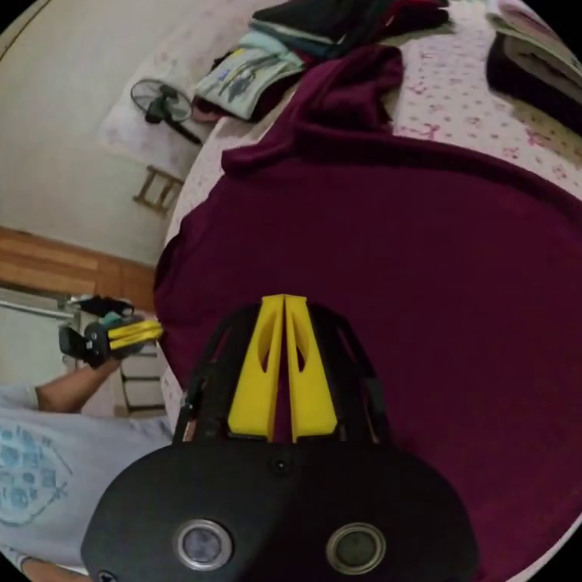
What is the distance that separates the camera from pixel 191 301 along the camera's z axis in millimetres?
361

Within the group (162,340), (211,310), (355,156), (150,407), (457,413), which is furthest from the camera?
(150,407)

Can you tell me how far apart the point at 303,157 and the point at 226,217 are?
6.56 inches

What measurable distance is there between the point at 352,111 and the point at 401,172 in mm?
91

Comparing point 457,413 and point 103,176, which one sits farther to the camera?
point 103,176

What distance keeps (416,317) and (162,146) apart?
1.993 metres

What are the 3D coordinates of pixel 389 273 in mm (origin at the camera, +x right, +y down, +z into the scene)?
(87, -16, 180)

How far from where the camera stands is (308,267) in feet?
0.764

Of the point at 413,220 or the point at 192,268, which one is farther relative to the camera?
the point at 192,268

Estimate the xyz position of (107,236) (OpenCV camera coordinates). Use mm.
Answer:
(-1577, -491, 1411)

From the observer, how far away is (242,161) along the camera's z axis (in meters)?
0.318

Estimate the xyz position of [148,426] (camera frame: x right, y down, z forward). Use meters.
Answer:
(-0.339, 0.324, 0.380)

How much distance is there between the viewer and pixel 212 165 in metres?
0.502

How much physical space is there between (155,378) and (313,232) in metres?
0.918

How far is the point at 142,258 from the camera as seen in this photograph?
1.740 meters

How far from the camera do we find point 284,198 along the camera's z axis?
10.80 inches

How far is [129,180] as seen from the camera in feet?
4.263

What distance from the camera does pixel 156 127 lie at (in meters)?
1.183

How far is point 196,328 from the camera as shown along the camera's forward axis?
1.107ft

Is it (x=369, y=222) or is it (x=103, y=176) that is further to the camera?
(x=103, y=176)

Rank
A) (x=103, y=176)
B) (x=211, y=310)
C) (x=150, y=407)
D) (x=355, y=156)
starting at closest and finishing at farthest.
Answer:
1. (x=355, y=156)
2. (x=211, y=310)
3. (x=150, y=407)
4. (x=103, y=176)

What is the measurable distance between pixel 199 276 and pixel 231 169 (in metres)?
0.206

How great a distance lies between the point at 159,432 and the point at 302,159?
2.037 feet
